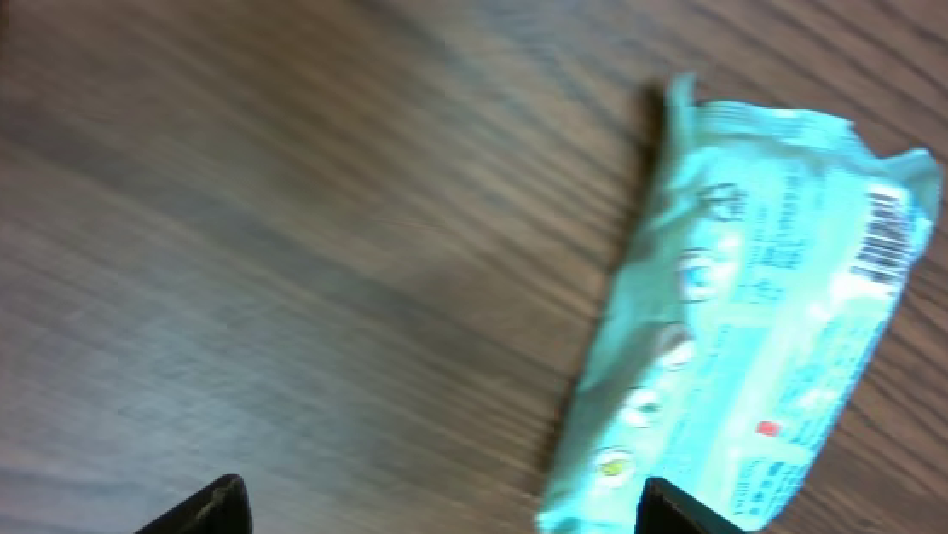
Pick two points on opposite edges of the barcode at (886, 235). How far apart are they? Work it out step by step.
True size ≈ 2.1 cm
Edge pixels: (875, 283), (897, 195)
Size in pixels = √((897 − 875)² + (283 − 195)²) = 91 px
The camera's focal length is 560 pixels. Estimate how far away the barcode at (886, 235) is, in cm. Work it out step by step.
Distance from the camera = focal length × true size ÷ size in pixels = 560 × 2.1 ÷ 91 = 12.9 cm
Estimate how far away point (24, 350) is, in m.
0.145
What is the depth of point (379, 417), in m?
0.165
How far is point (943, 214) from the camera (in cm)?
16.4
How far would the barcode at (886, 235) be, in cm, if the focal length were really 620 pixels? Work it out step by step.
Distance from the camera = focal length × true size ÷ size in pixels = 620 × 2.1 ÷ 91 = 14.3 cm
